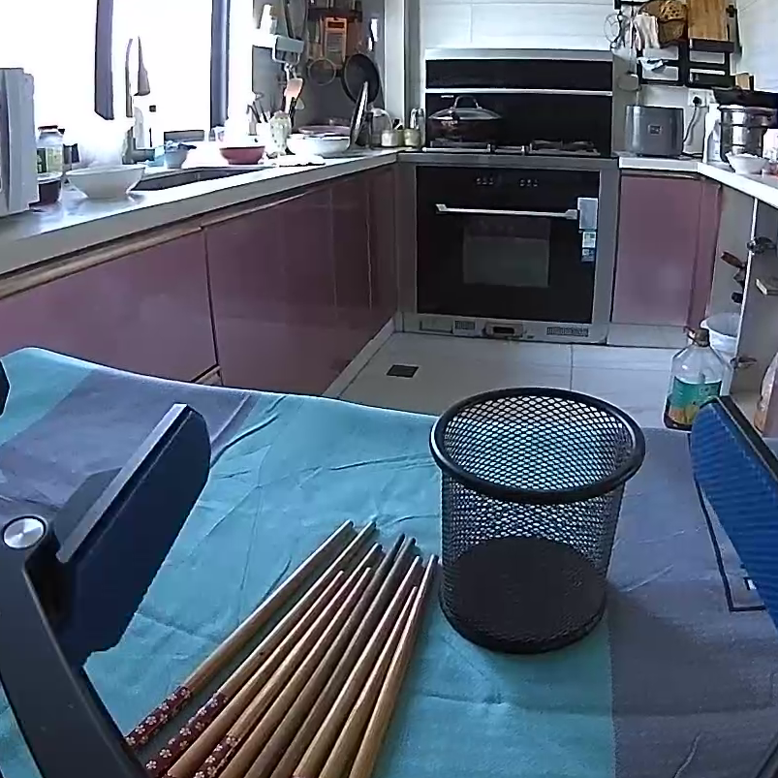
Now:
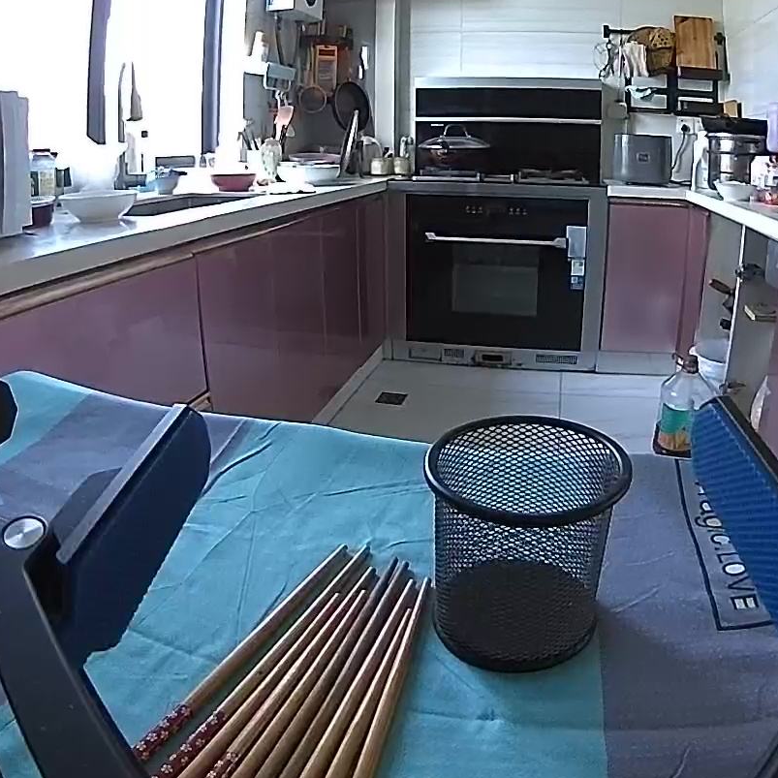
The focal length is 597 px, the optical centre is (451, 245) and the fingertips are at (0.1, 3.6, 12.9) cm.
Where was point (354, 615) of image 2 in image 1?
[359, 593]
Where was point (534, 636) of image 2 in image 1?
[541, 616]
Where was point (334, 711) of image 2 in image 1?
[337, 693]
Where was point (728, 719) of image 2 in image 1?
[739, 705]
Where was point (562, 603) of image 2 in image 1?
[570, 582]
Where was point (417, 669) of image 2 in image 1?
[422, 650]
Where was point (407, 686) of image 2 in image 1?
[411, 667]
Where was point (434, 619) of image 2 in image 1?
[440, 598]
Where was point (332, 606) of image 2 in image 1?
[337, 583]
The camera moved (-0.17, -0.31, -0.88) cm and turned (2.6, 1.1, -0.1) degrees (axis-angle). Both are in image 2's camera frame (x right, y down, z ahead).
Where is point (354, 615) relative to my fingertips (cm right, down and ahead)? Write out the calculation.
Same point in image 1: (359, 593)
Lens distortion: too large to triangulate
Estimated depth ≈ 24.2 cm
Right of the camera ≈ -4.6 cm
Down from the camera ≈ 17.7 cm
From the fingertips = (right, down, depth) - fingertips = (-4.6, 17.7, 24.2) - (0.1, 3.6, 12.9) = (-4.7, 14.1, 11.3) cm
Would closing now pinch that exact spot? no
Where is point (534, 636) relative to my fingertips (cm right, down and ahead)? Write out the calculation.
Same point in image 1: (541, 616)
Lens distortion: too large to triangulate
Estimated depth ≈ 21.8 cm
Right of the camera ≈ 3.6 cm
Down from the camera ≈ 17.1 cm
From the fingertips = (right, down, depth) - fingertips = (3.6, 17.1, 21.8) - (0.1, 3.6, 12.9) = (3.5, 13.5, 8.9) cm
Would closing now pinch that exact spot? no
